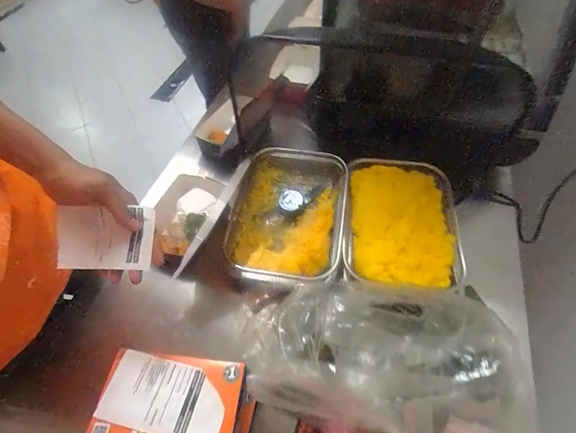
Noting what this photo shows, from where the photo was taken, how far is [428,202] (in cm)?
62.0

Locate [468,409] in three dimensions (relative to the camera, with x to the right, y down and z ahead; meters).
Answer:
(0.213, 0.228, 0.375)

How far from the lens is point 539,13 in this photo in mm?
566

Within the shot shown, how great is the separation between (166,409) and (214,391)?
5.8 centimetres

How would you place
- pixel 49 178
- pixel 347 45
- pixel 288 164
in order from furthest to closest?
pixel 288 164, pixel 347 45, pixel 49 178

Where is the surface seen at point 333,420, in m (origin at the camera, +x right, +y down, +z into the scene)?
(0.054, 0.240, 0.374)

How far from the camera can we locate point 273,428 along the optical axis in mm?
734

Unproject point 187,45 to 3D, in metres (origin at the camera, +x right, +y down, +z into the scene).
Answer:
(-0.338, -0.574, 1.069)

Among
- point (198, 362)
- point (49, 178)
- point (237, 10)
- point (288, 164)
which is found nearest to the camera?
point (49, 178)

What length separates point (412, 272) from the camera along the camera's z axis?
0.554 meters

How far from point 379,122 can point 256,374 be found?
2.017 feet

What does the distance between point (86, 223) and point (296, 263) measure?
1.079ft

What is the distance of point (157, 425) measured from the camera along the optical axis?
37.1cm

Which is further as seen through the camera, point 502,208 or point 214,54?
point 214,54

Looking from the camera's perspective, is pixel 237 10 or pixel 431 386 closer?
pixel 431 386

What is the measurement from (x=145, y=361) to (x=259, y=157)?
18.06 inches

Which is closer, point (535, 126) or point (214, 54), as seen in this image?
point (535, 126)

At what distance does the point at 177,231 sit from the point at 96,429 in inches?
14.03

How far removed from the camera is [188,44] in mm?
1059

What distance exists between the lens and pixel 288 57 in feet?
3.301

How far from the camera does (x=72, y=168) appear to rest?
365 mm

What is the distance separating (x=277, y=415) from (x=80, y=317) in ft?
1.587

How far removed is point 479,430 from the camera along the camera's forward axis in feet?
1.200
